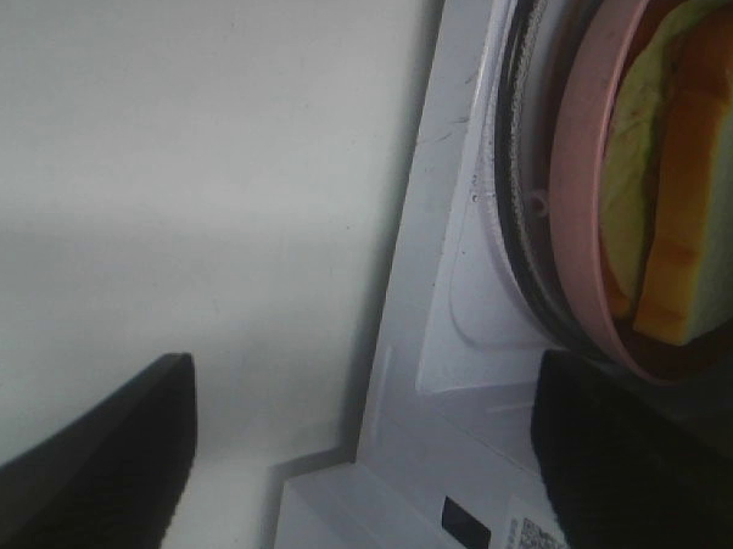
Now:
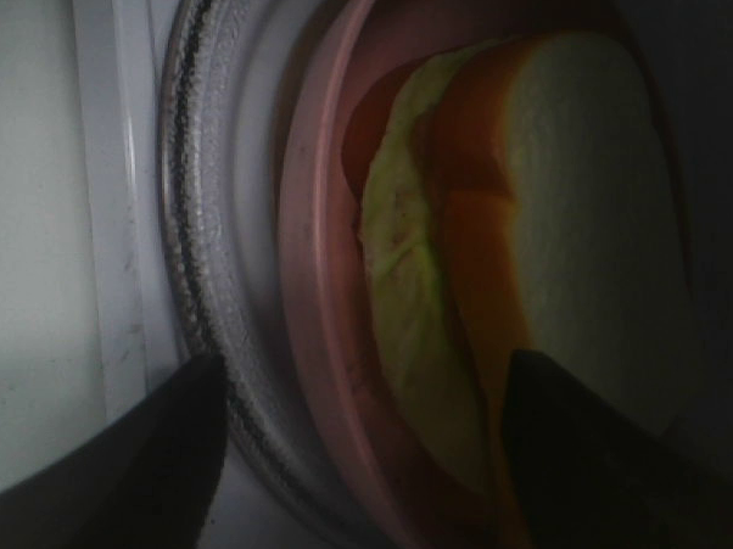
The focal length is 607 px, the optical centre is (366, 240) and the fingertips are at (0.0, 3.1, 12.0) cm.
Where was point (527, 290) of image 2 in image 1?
[718, 164]
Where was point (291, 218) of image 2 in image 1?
[588, 73]
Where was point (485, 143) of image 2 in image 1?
[722, 63]
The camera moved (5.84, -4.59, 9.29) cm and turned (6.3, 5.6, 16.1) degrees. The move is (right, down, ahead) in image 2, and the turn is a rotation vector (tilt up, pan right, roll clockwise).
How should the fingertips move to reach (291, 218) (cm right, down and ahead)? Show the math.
Same point in image 1: (588, 73)
Lens distortion: small
Corrected for the turn = (588, 73) rotated by (-6.3, -5.6, -16.1) degrees = (476, 102)
Disparity in x = 476 - 291 = 185 px
Pixels from centre = 476 - 366 = 110 px
Depth = (focal length · move right - pixels from centre · move ahead) / disparity = (607 · 5.84 - 110 · 9.29) / 185 = (3544.88 - 1021.9) / 185 = 2522.98 / 185 = 13.6 cm
Right of the camera = (x - centre x) · depth / focal length = (291 - 366) · 13.6 / 607 = -1.7 cm
Down from the camera = (y - centre y) · depth / focal length = (218 - 240) · 13.6 / 607 = -0.5 cm
From the fingertips = (right, down, depth) - fingertips = (-1.7, -0.5, 13.6) - (0.0, 3.1, 12.0) = (-1.7, -3.6, 1.6) cm
Is that point where the fingertips would close? no
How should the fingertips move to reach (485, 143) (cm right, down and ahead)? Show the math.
Same point in image 1: (722, 63)
Lens distortion: small
Corrected for the turn = (722, 63) rotated by (-6.3, -5.6, -16.1) degrees = (589, 63)
Disparity in x = 589 - 485 = 104 px
Pixels from centre = 589 - 366 = 223 px
Depth = (focal length · move right - pixels from centre · move ahead) / disparity = (607 · 5.84 - 223 · 9.29) / 104 = (3544.88 - 2071.67) / 104 = 1473.21 / 104 = 14.2 cm
Right of the camera = (x - centre x) · depth / focal length = (485 - 366) · 14.2 / 607 = 2.8 cm
Down from the camera = (y - centre y) · depth / focal length = (143 - 240) · 14.2 / 607 = -2.3 cm
From the fingertips = (right, down, depth) - fingertips = (2.8, -2.3, 14.2) - (0.0, 3.1, 12.0) = (2.8, -5.4, 2.2) cm
Is that point where the fingertips would close? no
